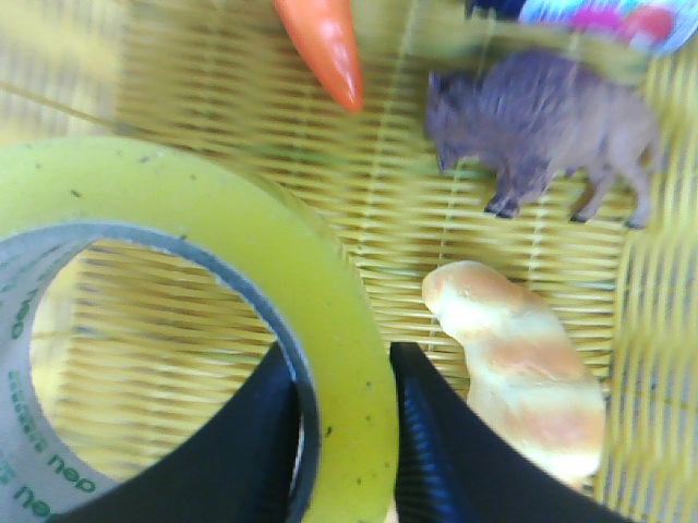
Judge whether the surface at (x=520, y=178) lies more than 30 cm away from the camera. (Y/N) N
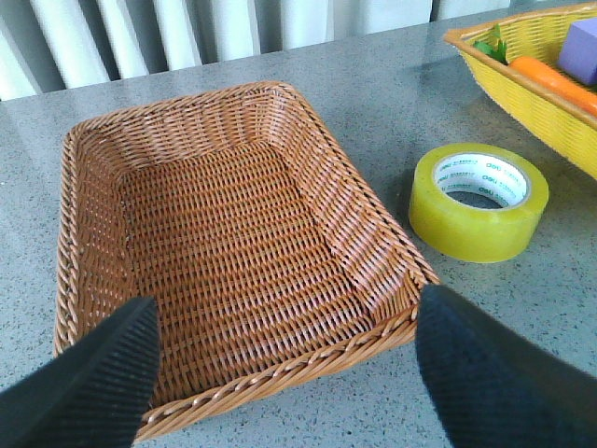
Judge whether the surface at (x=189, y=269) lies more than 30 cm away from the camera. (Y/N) Y
